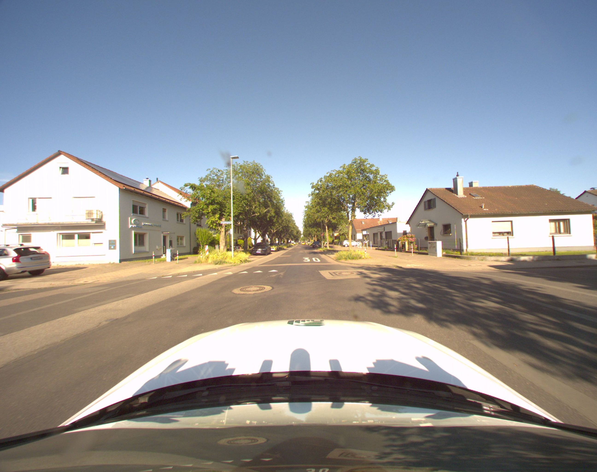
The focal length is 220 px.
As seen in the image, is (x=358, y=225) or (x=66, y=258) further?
(x=358, y=225)

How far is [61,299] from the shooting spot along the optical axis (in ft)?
22.6

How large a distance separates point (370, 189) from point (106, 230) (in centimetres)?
2098

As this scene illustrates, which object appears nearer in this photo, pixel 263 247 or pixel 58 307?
pixel 58 307

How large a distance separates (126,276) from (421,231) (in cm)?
2516

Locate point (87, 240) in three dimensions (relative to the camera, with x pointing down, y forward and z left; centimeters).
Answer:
(47, 1812, 1748)

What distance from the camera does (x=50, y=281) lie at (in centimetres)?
1109

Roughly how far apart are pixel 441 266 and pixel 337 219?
2555cm

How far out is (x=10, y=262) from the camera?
455 inches

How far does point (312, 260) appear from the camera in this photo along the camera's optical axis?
17.7m

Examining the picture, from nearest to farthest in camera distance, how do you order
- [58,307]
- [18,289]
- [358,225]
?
1. [58,307]
2. [18,289]
3. [358,225]

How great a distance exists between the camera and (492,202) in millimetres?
18595

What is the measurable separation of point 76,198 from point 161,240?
7.43 meters

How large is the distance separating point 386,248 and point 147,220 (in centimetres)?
2716

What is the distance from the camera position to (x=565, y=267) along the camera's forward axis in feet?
34.0

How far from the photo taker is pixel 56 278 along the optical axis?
38.8 ft

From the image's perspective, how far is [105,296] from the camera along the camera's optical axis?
709 centimetres

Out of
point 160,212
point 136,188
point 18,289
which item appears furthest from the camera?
point 160,212

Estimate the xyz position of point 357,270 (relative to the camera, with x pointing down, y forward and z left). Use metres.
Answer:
(1.70, 10.63, -2.62)

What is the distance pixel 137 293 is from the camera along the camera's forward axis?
7.29 metres

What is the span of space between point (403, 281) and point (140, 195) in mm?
22850

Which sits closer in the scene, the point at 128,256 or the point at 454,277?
the point at 454,277

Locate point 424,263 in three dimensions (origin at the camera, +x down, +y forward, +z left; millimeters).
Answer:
(1660, 12900, -7034)
